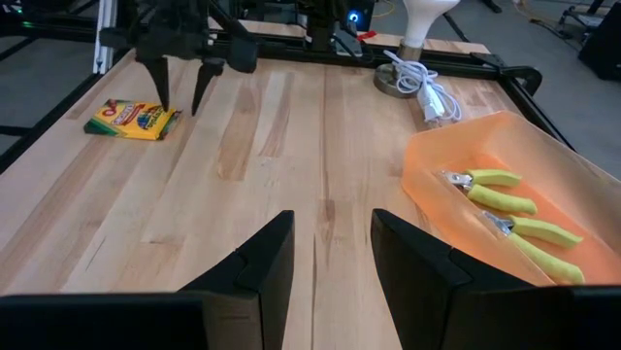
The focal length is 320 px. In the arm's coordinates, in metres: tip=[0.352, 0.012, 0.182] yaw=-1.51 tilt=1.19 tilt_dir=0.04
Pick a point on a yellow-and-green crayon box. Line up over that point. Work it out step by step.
Yellow-and-green crayon box: at (130, 120)
Going straight down, the gripper lands: below the picture
Gap right in the picture ≈ -0.247 m
Gap up in the picture ≈ 0.296 m
Picture right, in the arm's axes = (cos(yaw), sin(yaw)) = (cos(-1.51), sin(-1.51)) = (0.061, -0.998)
Picture up, in the arm's axes = (-sin(yaw), cos(yaw)) = (0.998, 0.061)
Move = gap right × picture right + gap up × picture up = -0.247 × (0.061, -0.998) + 0.296 × (0.998, 0.061) = (0.280, 0.265) m
Goal = tip + move = (0.352, 0.012) + (0.280, 0.265) = (0.632, 0.277) m
Distance to move = √(0.280² + 0.265²) = 0.386 m
Lined up to begin with (within 0.02 m)? 0.386 ≥ 0.02, so no
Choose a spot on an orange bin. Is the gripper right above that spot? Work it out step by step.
Orange bin: at (497, 141)
Going straight down, the gripper lands: below the picture
Gap right in the picture ≈ 0.259 m
Gap up in the picture ≈ 0.281 m
Picture right, in the arm's axes = (cos(yaw), sin(yaw)) = (cos(-1.51), sin(-1.51)) = (0.061, -0.998)
Picture up, in the arm's axes = (-sin(yaw), cos(yaw)) = (0.998, 0.061)
Move = gap right × picture right + gap up × picture up = 0.259 × (0.061, -0.998) + 0.281 × (0.998, 0.061) = (0.296, -0.241) m
Goal = tip + move = (0.352, 0.012) + (0.296, -0.241) = (0.648, -0.229) m
Distance to move = √(0.296² + (-0.241)²) = 0.382 m
Lined up (within 0.02 m)? 0.382 ≥ 0.02, so no
